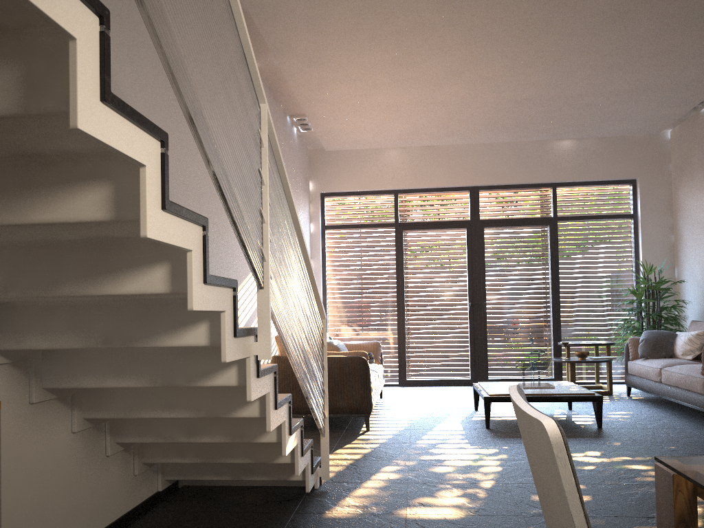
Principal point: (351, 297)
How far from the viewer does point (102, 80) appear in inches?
48.5

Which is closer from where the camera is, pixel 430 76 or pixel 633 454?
pixel 633 454

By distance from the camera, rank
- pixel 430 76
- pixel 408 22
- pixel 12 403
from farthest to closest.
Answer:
pixel 430 76 → pixel 408 22 → pixel 12 403

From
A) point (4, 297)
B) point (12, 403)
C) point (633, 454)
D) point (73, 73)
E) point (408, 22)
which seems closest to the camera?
point (73, 73)

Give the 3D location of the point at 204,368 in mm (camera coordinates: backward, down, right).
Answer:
(-2371, 278, -574)

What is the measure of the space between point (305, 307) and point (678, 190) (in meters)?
7.15

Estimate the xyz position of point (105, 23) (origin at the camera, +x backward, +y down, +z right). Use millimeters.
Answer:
(-1241, -560, -502)

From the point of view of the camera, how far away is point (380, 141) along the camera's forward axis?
8.32 m

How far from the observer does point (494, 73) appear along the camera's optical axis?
6.03m

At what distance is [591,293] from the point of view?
8.77 meters

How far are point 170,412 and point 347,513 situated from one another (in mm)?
1157

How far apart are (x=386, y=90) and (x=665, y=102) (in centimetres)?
327

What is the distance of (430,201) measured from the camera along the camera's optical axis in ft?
29.7

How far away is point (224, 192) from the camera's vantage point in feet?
6.09

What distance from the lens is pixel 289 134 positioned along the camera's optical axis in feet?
25.0

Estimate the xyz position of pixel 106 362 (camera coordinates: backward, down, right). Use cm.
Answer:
(-241, 26, -97)

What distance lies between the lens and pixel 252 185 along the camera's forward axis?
2.19m

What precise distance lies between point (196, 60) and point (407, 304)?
24.7 ft

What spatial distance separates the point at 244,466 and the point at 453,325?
5850 mm

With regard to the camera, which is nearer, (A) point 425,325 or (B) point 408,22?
(B) point 408,22

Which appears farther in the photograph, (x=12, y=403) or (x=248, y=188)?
(x=12, y=403)

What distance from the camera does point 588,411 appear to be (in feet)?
20.9

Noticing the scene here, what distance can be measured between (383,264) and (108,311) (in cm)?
713
